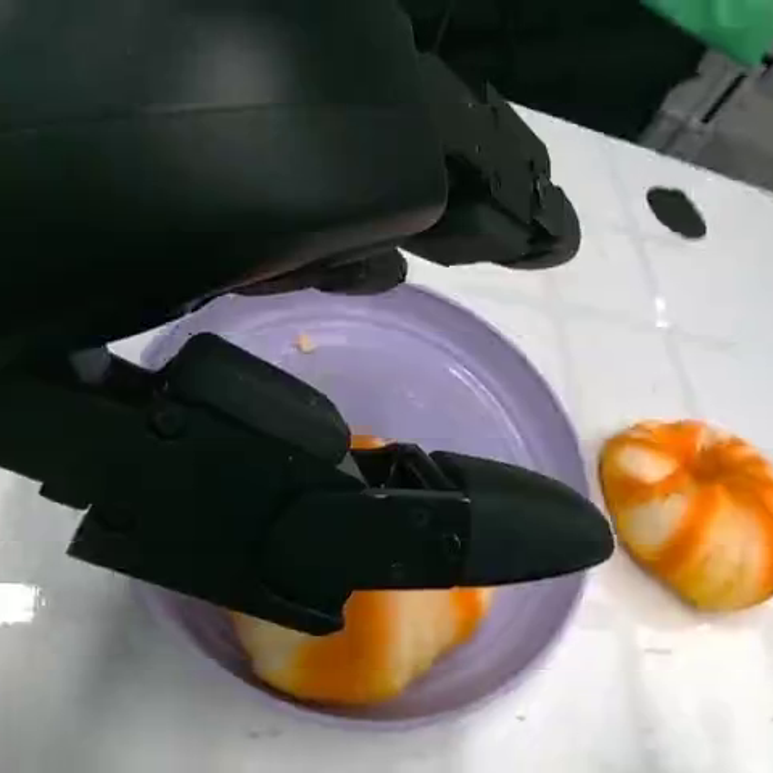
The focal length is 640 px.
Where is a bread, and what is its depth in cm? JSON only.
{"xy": [363, 646], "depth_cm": 19.8}
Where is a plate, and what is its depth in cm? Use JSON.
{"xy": [451, 369], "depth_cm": 32.2}
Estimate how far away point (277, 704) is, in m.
0.19
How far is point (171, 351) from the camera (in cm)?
25.0
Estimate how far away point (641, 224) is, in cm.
48.0
